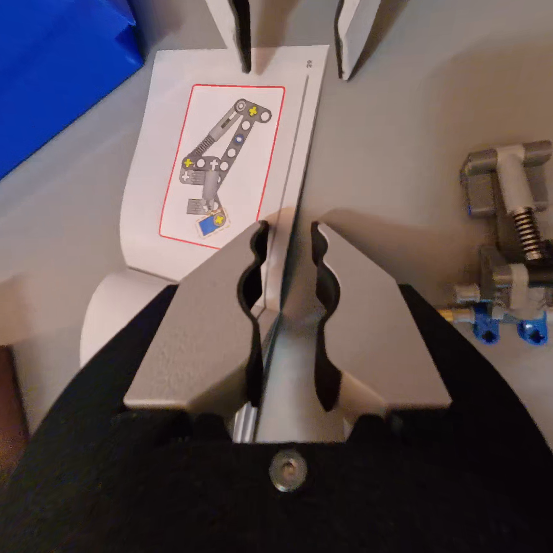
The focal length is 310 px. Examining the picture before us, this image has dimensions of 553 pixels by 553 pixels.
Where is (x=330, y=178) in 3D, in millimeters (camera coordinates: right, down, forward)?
(28, -49, 148)

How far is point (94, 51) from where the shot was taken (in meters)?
0.162

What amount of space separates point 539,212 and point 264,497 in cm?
14.1

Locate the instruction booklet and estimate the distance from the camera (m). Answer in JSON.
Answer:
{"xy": [238, 145], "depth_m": 0.160}

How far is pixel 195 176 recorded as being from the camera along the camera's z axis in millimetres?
168

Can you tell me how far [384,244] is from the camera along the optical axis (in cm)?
14.2

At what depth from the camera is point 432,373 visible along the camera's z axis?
6.9cm

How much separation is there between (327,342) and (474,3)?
15.6 centimetres

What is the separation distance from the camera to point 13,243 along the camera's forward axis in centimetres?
23.9

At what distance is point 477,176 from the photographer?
0.112 m

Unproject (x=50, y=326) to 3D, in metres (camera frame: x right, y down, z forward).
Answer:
(-0.158, 0.034, 0.229)

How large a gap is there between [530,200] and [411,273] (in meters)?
0.053

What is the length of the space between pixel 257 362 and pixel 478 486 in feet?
0.155

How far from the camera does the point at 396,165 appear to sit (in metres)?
0.137

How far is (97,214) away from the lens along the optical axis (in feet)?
0.678
